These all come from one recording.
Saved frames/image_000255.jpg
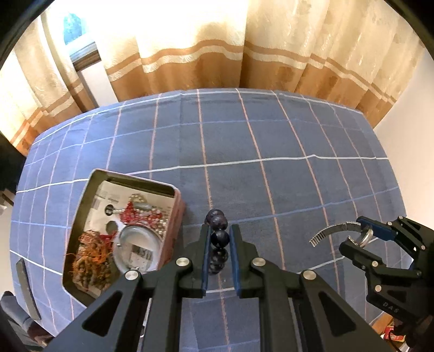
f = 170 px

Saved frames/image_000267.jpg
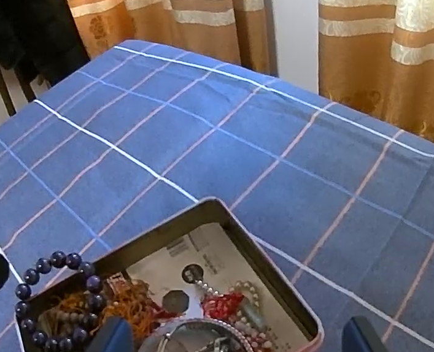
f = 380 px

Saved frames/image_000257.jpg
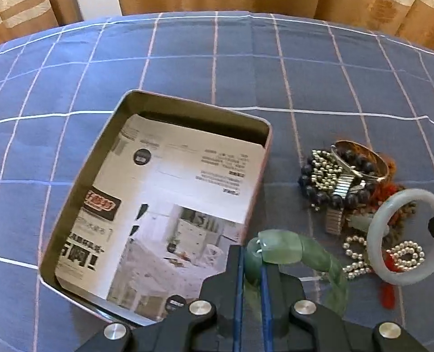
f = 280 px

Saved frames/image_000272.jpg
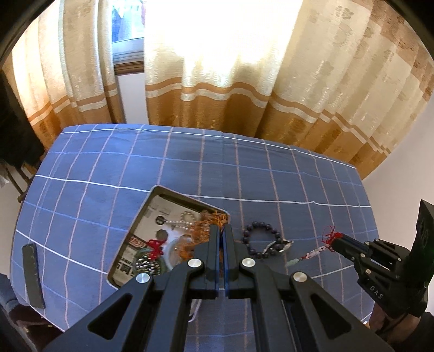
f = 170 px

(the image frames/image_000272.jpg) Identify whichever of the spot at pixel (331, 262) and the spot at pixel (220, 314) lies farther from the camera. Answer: The spot at pixel (331, 262)
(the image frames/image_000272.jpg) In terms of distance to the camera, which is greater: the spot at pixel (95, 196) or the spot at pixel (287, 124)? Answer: The spot at pixel (287, 124)
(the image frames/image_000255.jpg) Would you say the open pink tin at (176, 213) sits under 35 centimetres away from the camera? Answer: Yes
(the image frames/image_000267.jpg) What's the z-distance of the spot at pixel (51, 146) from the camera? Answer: 48.1 centimetres
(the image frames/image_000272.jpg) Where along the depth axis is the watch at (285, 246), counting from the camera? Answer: 28.4 centimetres
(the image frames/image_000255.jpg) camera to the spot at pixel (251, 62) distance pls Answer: 53.6 centimetres
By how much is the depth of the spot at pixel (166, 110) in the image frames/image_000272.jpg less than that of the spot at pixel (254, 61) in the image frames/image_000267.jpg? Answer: 20.0 centimetres
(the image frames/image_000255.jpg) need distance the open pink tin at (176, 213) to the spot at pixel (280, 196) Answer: 15.2 centimetres
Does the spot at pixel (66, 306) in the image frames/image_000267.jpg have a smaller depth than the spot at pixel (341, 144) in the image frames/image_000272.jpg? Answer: Yes
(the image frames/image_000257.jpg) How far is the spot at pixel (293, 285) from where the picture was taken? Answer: 9.2 centimetres
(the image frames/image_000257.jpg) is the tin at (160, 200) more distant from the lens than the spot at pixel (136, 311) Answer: Yes
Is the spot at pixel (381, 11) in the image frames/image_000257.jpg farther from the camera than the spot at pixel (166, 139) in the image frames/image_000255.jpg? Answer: Yes
